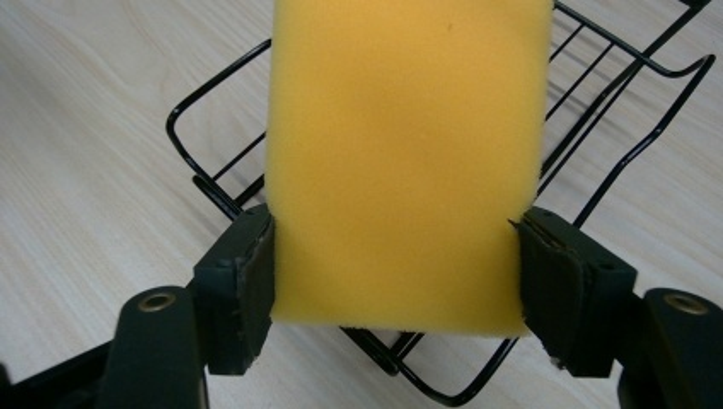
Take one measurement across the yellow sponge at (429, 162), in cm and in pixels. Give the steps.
Physical span ≈ 6.8 cm
Opposite edges: (267, 152), (538, 169)
Span in the image = √((538 − 267)² + (169 − 152)²) = 272 px
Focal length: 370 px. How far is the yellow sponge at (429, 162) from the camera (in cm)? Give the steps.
Distance from the camera = focal length × physical span ÷ span in the image = 370 × 6.8 ÷ 272 = 9.2 cm
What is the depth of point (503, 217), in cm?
9.1
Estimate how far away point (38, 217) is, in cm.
19.0
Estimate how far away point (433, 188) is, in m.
0.091
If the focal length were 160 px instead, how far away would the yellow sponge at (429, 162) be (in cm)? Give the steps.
Distance from the camera = focal length × physical span ÷ span in the image = 160 × 6.8 ÷ 272 = 4.0 cm
